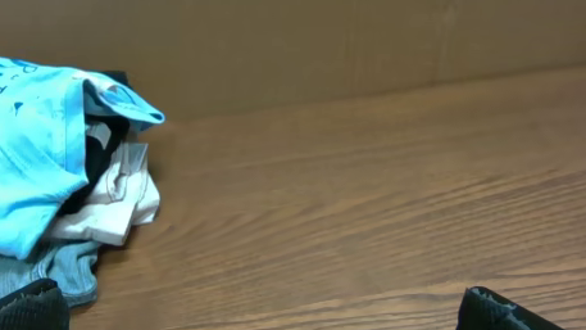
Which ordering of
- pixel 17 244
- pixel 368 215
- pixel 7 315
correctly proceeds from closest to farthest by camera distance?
pixel 7 315 → pixel 17 244 → pixel 368 215

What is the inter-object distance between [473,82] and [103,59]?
1.801 ft

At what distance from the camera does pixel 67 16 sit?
1.622 feet

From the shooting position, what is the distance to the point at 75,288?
0.299 m

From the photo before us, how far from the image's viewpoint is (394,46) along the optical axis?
0.617 meters

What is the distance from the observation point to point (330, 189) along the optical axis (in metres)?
0.437

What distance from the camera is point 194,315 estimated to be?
30.4cm

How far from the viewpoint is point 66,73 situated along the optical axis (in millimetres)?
384

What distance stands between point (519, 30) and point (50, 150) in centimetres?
65.8

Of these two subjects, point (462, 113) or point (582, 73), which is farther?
point (582, 73)

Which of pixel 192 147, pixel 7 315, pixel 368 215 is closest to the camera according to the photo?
pixel 7 315

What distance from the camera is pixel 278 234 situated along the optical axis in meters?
0.378

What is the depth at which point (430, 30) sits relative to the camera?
2.012 feet

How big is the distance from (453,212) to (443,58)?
333mm

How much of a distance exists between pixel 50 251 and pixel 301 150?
290mm

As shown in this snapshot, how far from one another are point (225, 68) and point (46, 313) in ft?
1.713

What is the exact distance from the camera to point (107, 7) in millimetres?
499

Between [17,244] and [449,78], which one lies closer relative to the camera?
[17,244]

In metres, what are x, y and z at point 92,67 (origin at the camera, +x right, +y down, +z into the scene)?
(-0.269, -0.131, 0.537)

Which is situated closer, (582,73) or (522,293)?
(522,293)

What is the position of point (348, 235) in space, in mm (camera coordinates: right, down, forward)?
(48, 62, 374)

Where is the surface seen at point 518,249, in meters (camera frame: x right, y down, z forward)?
(0.181, 0.068, 0.349)

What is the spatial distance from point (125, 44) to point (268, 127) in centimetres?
22.0
